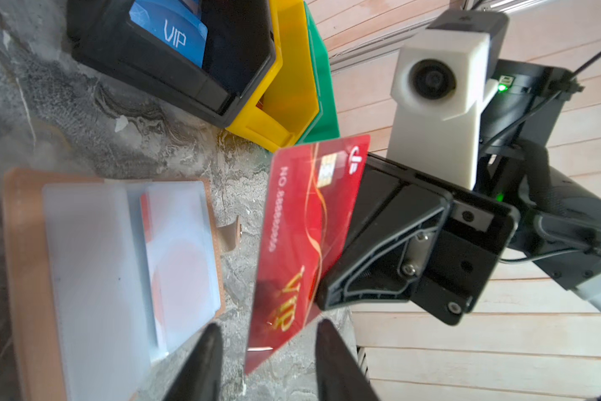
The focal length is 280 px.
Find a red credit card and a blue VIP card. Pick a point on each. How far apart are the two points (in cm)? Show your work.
Red credit card: at (305, 229), depth ≈ 10.1 cm
Blue VIP card: at (173, 32), depth ≈ 20.6 cm
Difference across the image ≈ 14.1 cm
Depth difference = 20.6 - 10.1 = 10.5 cm
Straight-line distance = sqrt(difference across the image^2 + depth difference^2) = sqrt(14.1^2 + 10.5^2) = 17.6 cm
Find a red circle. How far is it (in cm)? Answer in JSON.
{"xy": [178, 273], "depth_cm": 18.5}
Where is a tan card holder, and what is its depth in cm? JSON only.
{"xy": [24, 264], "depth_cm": 10.5}
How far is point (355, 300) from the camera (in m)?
0.142
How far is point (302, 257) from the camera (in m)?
0.105
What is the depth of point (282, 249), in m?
0.095
